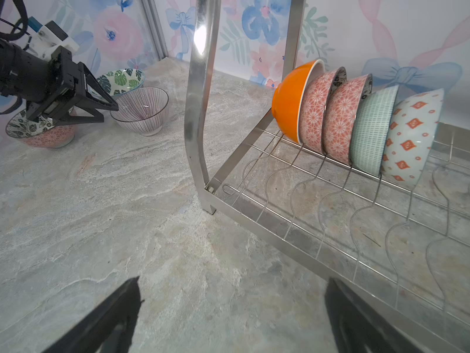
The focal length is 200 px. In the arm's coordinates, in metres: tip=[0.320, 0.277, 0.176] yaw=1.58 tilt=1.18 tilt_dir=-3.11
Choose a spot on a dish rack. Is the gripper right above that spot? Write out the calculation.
Dish rack: pixel (429, 250)
Spot straight below the gripper: (238, 328)
Gap right in the picture ≈ 0.250 m
Gap up in the picture ≈ 0.072 m
Picture right, in the arm's axes = (cos(yaw), sin(yaw)) = (cos(1.58), sin(1.58)) = (-0.009, 1.000)
Picture up, in the arm's axes = (-sin(yaw), cos(yaw)) = (-1.000, -0.009)
Move = gap right × picture right + gap up × picture up = 0.250 × (-0.009, 1.000) + 0.072 × (-1.000, -0.009) = (-0.074, 0.249) m
New position = tip + move = (0.320, 0.277) + (-0.074, 0.249) = (0.246, 0.526) m
Distance to move = √((-0.074)² + 0.249²) = 0.260 m
Lined up (within 0.02 m)? 0.260 ≥ 0.02, so no
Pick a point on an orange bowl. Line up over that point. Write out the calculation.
Orange bowl: pixel (288, 94)
Spot straight below the gripper: (238, 328)
Gap right in the picture ≈ 0.079 m
Gap up in the picture ≈ 0.237 m
Picture right, in the arm's axes = (cos(yaw), sin(yaw)) = (cos(1.58), sin(1.58)) = (-0.009, 1.000)
Picture up, in the arm's axes = (-sin(yaw), cos(yaw)) = (-1.000, -0.009)
Move = gap right × picture right + gap up × picture up = 0.079 × (-0.009, 1.000) + 0.237 × (-1.000, -0.009) = (-0.238, 0.077) m
New position = tip + move = (0.320, 0.277) + (-0.238, 0.077) = (0.082, 0.354) m
Distance to move = √((-0.238)² + 0.077²) = 0.250 m
Lined up already (within 0.02 m)? 0.250 ≥ 0.02, so no
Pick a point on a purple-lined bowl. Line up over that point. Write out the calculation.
Purple-lined bowl: pixel (149, 106)
Spot straight below the gripper: (238, 328)
Gap right in the picture ≈ -0.188 m
Gap up in the picture ≈ 0.379 m
Picture right, in the arm's axes = (cos(yaw), sin(yaw)) = (cos(1.58), sin(1.58)) = (-0.009, 1.000)
Picture up, in the arm's axes = (-sin(yaw), cos(yaw)) = (-1.000, -0.009)
Move = gap right × picture right + gap up × picture up = -0.188 × (-0.009, 1.000) + 0.379 × (-1.000, -0.009) = (-0.377, -0.191) m
New position = tip + move = (0.320, 0.277) + (-0.377, -0.191) = (-0.057, 0.086) m
Distance to move = √((-0.377)² + (-0.191)²) = 0.423 m
Lined up already (within 0.02 m)? 0.423 ≥ 0.02, so no
